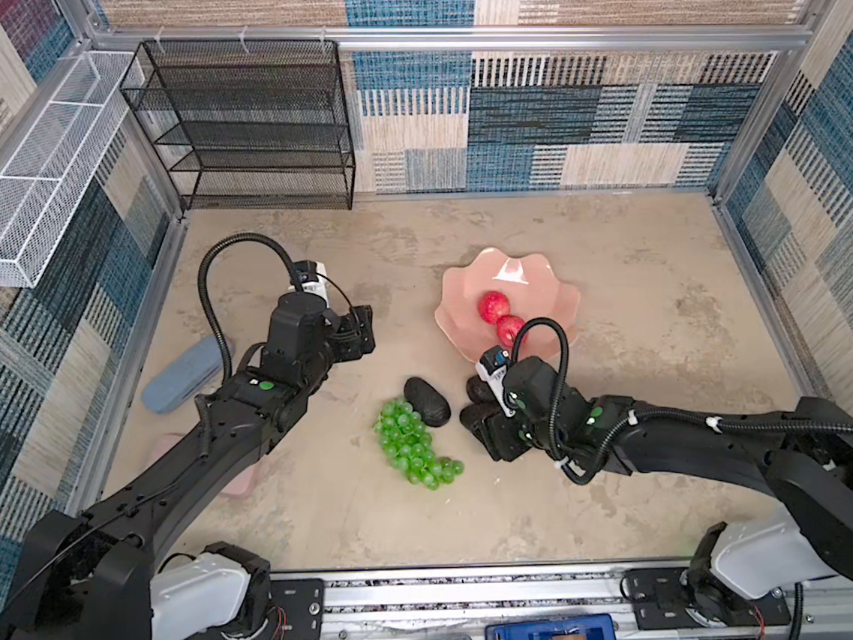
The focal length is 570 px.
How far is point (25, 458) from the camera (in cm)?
79.8
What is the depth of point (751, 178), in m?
1.17
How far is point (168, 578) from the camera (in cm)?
55.0
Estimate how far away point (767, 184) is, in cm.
111.6
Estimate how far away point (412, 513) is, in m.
0.82
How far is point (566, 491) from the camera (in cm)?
84.8
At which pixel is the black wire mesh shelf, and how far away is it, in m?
(241, 124), 1.123 m
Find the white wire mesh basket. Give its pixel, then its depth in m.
(6, 236), 0.718 m
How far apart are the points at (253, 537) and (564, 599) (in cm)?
44.1
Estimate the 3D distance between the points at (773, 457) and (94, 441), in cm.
99.0
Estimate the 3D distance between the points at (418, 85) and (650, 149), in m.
0.52
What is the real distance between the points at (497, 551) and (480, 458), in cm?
13.2
